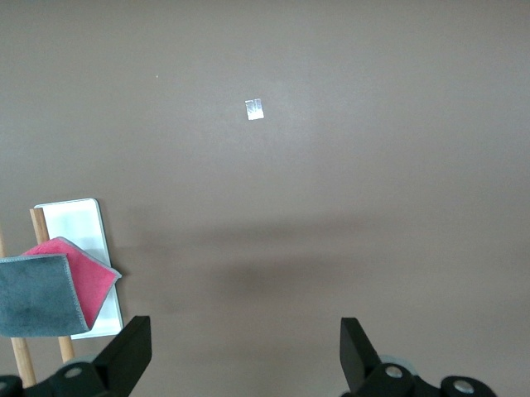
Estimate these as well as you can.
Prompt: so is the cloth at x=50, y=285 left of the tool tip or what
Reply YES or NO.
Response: YES

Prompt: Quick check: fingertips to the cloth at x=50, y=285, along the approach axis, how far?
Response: 25.8 cm

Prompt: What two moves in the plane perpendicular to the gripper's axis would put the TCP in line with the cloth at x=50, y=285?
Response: 28.3 cm to the left; 7.4 cm down

